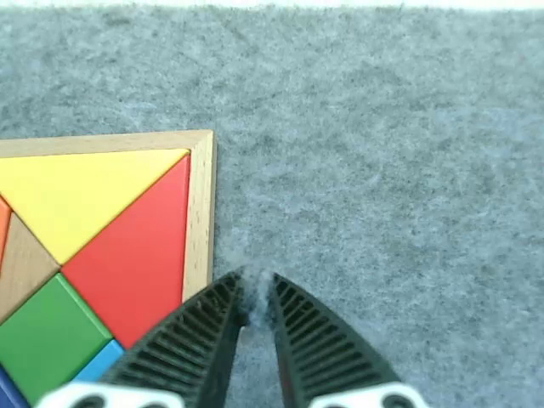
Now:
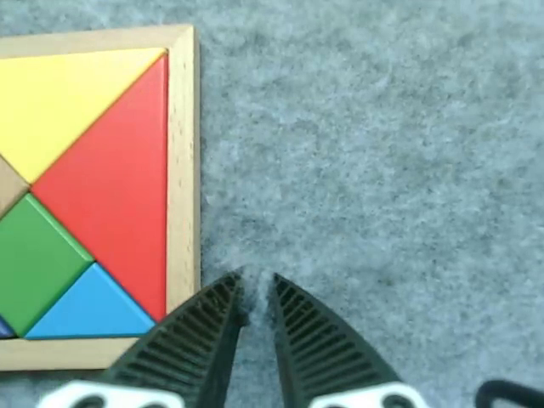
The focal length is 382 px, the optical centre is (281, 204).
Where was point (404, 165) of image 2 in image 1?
[396, 251]
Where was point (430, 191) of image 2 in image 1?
[421, 276]
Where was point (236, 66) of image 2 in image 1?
[248, 163]
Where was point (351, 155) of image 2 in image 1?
[348, 241]
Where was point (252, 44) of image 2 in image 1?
[262, 145]
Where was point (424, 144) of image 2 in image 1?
[413, 233]
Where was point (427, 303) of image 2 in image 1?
[422, 384]
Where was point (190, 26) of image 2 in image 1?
[210, 132]
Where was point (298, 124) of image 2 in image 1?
[302, 214]
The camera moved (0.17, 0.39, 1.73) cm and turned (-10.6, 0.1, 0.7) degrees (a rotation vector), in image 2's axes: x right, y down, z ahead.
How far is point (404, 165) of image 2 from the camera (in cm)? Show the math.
Match in image 1: (396, 251)
Lens distortion: small
With the camera's turn undone = (396, 251) rotated by (10.6, -0.1, -0.7) degrees = (395, 179)
Shift in y = 179 - 165 = 14 px
Pixels from centre = 179 - 204 = -25 px
Depth = (focal length × move down - pixels from centre × move ahead) / shift = (382 × 0.39 - (-25) × 1.73) / 14 = (148.98 - (-43.25)) / 14 = 192.23 / 14 = 13.7 cm
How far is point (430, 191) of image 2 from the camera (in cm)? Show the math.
Match in image 1: (421, 276)
Lens distortion: small
With the camera's turn undone = (421, 276) rotated by (10.6, -0.1, -0.7) degrees = (418, 203)
Shift in x = 418 - 430 = -12 px
Pixels from centre = 418 - 281 = 137 px
Depth = (focal length × move right - pixels from centre × move ahead) / shift = (382 × 0.17 - 137 × 1.73) / (-12) = (64.94 - 237.01) / (-12) = -172.07 / (-12) = 14.3 cm
